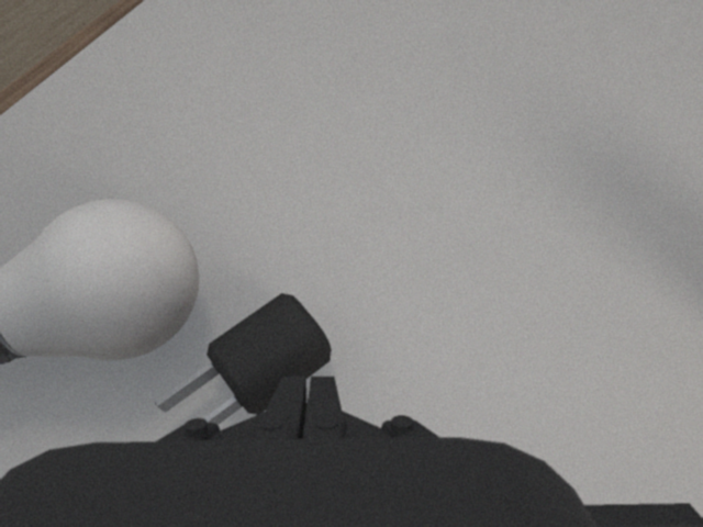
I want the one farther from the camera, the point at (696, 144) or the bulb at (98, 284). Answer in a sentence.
That would be the point at (696, 144).
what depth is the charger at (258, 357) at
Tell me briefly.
Maybe 154 mm.
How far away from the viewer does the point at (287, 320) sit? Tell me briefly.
159 mm.
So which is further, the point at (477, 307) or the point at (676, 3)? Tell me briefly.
Looks like the point at (676, 3).
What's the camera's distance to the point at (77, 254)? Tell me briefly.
145 mm from the camera.
